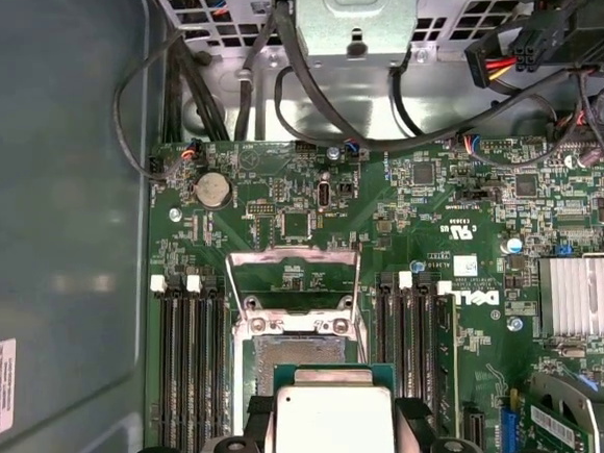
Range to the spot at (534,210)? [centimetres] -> 23.5 centimetres
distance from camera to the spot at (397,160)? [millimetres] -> 242 millimetres
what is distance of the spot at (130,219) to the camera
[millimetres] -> 229 millimetres
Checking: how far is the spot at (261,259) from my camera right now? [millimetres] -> 190 millimetres
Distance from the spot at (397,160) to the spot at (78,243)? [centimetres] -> 17.3 centimetres
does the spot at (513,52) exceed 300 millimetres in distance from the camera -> No
